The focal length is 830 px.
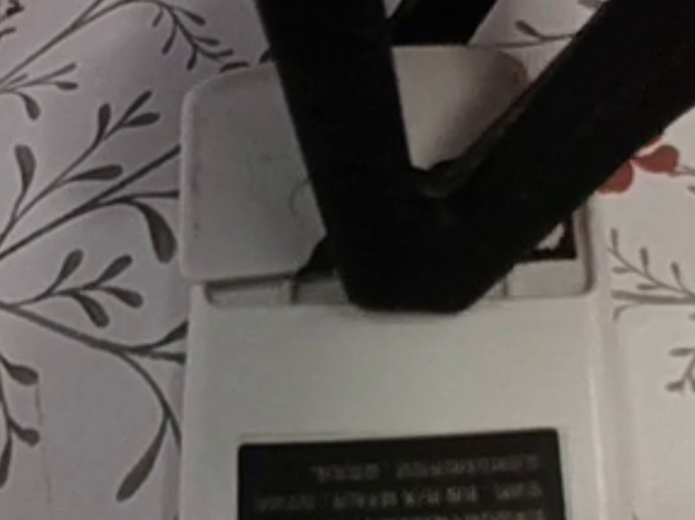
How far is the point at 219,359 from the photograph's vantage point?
0.10 m

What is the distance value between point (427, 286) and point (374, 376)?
1.4 centimetres

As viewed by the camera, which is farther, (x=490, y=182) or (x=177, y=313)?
(x=177, y=313)

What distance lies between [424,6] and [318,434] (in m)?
0.07

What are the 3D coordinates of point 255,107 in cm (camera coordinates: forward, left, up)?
(11.1, 1.3, 2.1)

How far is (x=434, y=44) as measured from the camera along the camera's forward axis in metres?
0.12

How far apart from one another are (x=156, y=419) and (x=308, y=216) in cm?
4.1

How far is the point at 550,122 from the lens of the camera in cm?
7.7

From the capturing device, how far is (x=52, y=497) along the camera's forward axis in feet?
0.38

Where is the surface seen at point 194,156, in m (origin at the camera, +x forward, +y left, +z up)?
(0.110, 0.021, 0.014)

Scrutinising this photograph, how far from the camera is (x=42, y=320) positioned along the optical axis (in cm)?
12.9

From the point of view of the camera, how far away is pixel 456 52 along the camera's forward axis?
113 millimetres

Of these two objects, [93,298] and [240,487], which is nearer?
[240,487]

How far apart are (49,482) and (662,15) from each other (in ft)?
0.34

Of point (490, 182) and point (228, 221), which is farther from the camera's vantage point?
point (228, 221)

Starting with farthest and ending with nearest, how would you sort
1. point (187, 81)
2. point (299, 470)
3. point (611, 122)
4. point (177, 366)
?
point (187, 81) > point (177, 366) > point (299, 470) > point (611, 122)

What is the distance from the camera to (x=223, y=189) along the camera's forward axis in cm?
10.7

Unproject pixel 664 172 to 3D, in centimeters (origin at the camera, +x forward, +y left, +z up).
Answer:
(12.5, -5.1, 1.4)

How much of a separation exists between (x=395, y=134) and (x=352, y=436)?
0.04 meters

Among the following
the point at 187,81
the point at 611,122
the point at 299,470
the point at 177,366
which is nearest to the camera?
the point at 611,122

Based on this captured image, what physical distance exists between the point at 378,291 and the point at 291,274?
14 mm

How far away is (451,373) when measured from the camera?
3.82 inches

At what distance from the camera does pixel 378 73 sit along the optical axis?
0.07 metres
